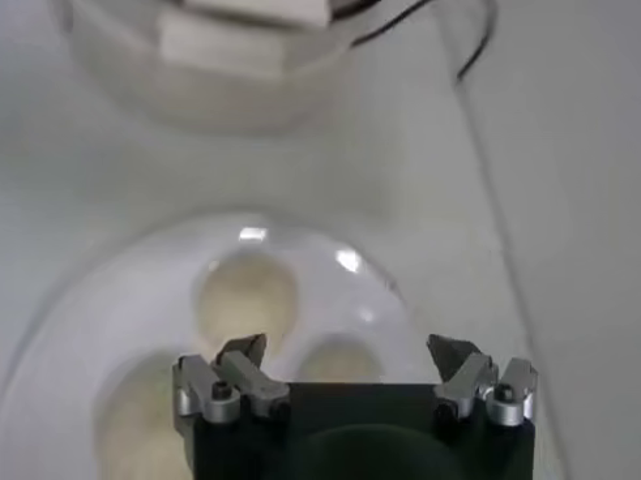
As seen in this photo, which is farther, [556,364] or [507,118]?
[507,118]

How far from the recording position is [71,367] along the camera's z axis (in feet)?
0.986

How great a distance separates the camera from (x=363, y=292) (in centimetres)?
36.8

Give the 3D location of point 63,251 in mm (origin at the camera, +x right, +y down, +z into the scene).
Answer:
(-193, 8, 322)

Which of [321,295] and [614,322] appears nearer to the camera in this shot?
[321,295]

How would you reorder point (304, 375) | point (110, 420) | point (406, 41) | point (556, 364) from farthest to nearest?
point (406, 41), point (556, 364), point (304, 375), point (110, 420)

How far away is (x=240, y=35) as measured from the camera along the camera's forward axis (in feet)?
1.125

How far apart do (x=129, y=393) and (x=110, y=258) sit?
99 mm

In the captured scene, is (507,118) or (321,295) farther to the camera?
(507,118)

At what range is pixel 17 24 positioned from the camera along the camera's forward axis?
361 mm

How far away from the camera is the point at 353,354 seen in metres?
0.353

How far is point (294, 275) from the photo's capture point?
35.7cm

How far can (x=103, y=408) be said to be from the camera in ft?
0.981

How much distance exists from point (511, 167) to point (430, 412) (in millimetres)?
366

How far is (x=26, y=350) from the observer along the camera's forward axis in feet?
0.983

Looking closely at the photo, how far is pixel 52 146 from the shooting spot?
1.118 ft

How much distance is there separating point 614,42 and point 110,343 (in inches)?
25.03

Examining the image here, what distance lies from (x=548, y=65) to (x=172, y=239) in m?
0.461

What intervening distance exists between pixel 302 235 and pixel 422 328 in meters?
0.133

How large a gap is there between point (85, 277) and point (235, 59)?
216 mm

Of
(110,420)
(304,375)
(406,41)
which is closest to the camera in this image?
(110,420)

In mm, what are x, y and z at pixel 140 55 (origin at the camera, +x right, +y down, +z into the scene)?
(-158, -162, 377)

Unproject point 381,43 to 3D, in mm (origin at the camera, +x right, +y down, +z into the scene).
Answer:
(65, -206, 446)
